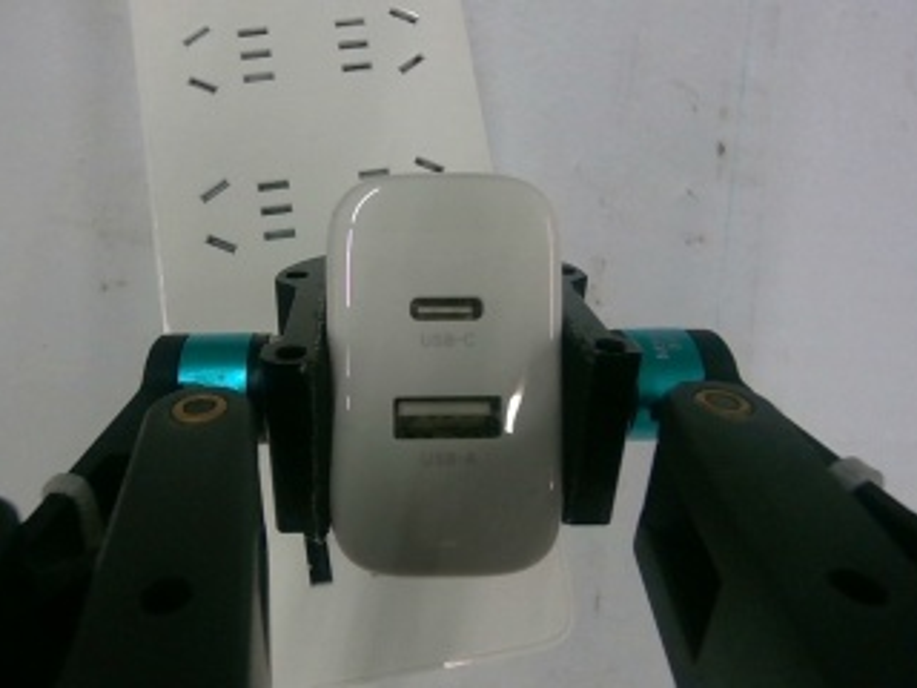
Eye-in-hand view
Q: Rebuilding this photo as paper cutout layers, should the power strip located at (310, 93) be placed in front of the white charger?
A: no
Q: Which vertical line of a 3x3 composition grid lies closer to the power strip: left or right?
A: left
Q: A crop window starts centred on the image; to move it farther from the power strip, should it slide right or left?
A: right
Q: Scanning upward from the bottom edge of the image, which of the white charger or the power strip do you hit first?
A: the white charger
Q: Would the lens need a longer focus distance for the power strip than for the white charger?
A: yes
